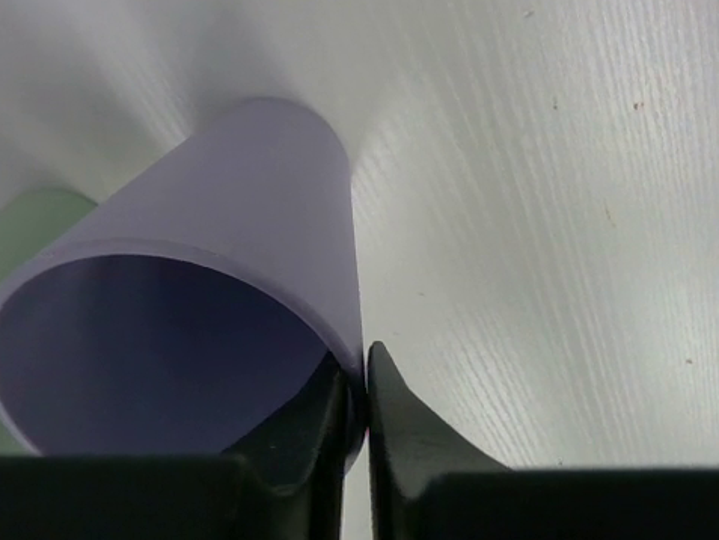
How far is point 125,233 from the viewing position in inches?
4.61

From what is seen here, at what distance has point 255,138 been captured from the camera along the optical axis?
0.182 meters

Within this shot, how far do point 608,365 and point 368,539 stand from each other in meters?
0.206

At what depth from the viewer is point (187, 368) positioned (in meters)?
0.189

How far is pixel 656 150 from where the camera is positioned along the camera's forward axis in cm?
22.2

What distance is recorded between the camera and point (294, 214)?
0.488ft

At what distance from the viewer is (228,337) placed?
203 mm

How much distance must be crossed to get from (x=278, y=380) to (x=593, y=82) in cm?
15.0

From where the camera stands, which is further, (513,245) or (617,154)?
(513,245)

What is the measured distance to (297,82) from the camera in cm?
21.6

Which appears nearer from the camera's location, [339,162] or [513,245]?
[339,162]

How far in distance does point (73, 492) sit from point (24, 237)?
0.208 m

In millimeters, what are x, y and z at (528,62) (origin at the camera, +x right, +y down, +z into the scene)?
(59, -72, 206)

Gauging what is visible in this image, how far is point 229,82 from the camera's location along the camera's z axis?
0.714 feet

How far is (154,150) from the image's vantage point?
0.236 m

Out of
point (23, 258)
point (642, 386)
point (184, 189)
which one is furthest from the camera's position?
point (642, 386)

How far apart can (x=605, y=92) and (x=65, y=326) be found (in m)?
0.192

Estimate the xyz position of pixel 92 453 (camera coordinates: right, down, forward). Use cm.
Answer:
(-7.0, 4.8, 15.4)

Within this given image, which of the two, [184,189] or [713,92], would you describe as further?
[713,92]

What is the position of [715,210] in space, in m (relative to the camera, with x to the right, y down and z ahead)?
(0.142, -0.024, 0.234)

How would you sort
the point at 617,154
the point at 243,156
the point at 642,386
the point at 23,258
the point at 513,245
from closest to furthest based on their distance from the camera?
1. the point at 243,156
2. the point at 23,258
3. the point at 617,154
4. the point at 513,245
5. the point at 642,386

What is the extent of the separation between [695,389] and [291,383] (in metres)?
0.218
